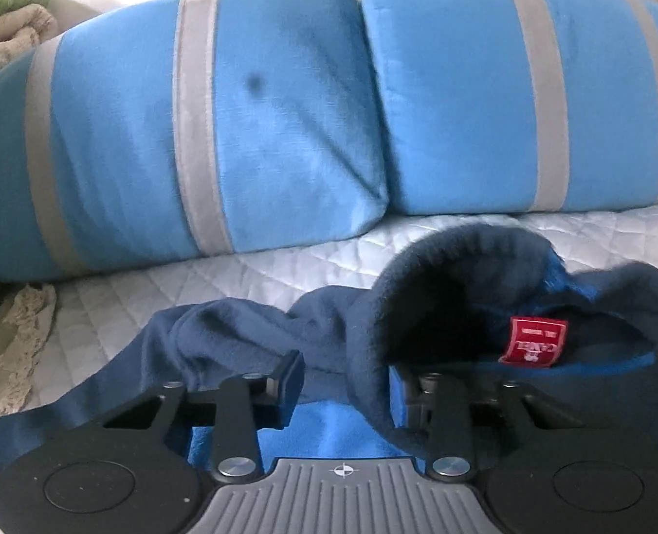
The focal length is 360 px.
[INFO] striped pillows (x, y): [210, 128]
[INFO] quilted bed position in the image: [274, 268]
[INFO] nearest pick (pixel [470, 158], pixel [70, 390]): pixel [70, 390]
